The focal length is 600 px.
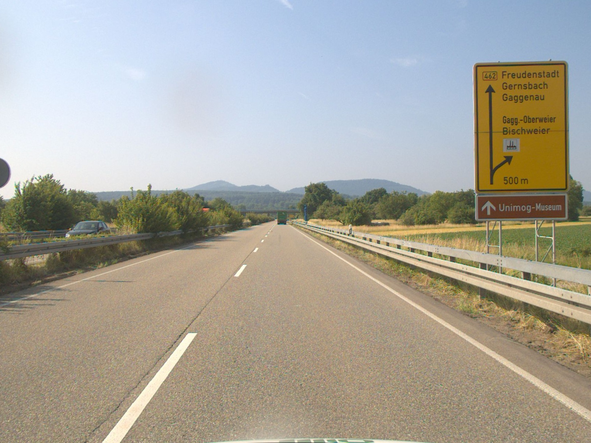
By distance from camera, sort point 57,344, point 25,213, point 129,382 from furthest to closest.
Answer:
point 25,213
point 57,344
point 129,382

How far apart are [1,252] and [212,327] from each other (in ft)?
26.4

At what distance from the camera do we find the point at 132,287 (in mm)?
13391

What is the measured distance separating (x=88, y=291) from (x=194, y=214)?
32752 millimetres

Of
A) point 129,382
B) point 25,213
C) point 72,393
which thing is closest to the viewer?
point 72,393

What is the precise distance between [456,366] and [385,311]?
13.0ft

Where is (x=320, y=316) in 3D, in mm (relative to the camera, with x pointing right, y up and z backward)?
(393, -1462, -9600)

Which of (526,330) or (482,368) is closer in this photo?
(482,368)

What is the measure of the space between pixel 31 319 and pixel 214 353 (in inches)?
144

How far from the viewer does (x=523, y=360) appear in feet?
22.2

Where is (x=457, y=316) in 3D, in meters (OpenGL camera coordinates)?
(2.66, -1.49, -9.80)

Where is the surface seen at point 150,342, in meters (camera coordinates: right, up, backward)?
(-1.83, -1.45, -7.54)

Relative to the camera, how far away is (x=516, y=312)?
31.8 ft

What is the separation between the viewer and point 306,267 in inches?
767

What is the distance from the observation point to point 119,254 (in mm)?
24862

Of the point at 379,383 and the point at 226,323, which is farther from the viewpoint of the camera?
the point at 226,323

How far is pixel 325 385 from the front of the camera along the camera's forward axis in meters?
5.65

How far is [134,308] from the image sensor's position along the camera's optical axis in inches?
406

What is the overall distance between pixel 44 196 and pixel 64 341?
4472 centimetres

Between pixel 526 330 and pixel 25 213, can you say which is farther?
pixel 25 213

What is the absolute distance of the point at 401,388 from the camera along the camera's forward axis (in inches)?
216

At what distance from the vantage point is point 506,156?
1534 centimetres

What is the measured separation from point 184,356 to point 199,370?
0.66 meters
